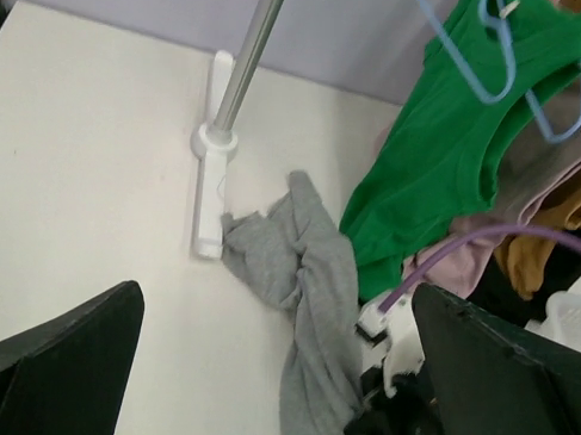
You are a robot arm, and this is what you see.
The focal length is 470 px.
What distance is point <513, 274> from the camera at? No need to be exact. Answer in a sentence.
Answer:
The distance between the lens and point <513, 274> is 643 millimetres.
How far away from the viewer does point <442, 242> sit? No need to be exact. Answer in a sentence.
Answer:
Looking through the camera, point <442, 242> is about 637 millimetres away.
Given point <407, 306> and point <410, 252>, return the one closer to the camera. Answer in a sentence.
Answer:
Between point <407, 306> and point <410, 252>, the one that comes first in depth is point <407, 306>.
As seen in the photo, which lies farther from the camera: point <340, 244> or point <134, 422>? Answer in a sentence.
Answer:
Between point <134, 422> and point <340, 244>, the one that lies farther from the camera is point <340, 244>.
